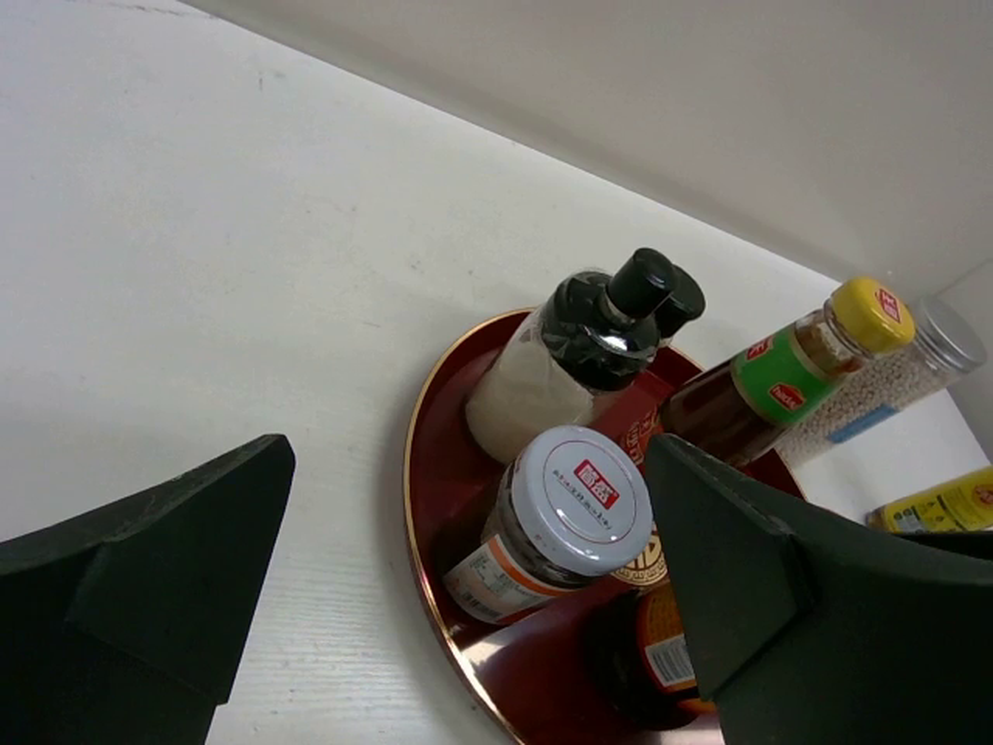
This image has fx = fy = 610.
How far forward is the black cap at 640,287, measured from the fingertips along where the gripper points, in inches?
4.6
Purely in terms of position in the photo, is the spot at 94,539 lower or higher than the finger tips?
lower
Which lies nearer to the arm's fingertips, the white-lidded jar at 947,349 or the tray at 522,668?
tray
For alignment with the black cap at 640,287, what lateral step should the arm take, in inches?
right by 2.9
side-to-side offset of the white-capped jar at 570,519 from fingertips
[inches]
right by 1.5
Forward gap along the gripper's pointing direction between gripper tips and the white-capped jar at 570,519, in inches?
0.9
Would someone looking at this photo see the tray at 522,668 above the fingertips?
no
